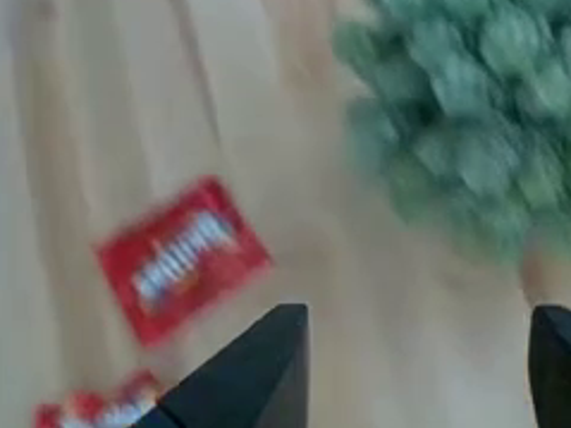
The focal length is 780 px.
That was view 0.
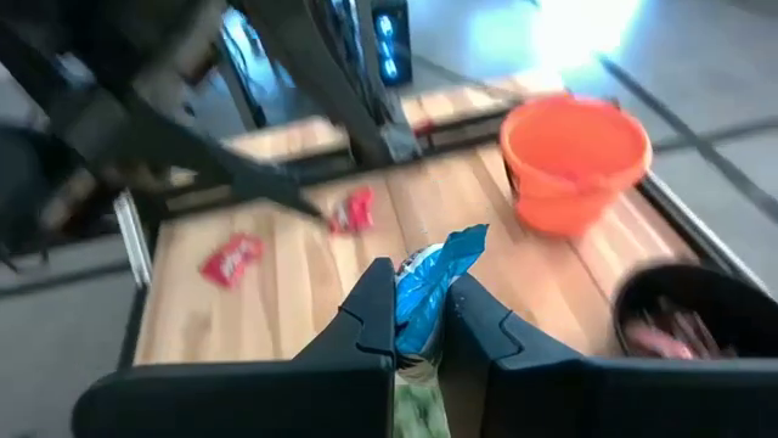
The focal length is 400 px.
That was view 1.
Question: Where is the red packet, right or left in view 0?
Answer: Left

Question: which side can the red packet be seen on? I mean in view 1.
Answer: Left

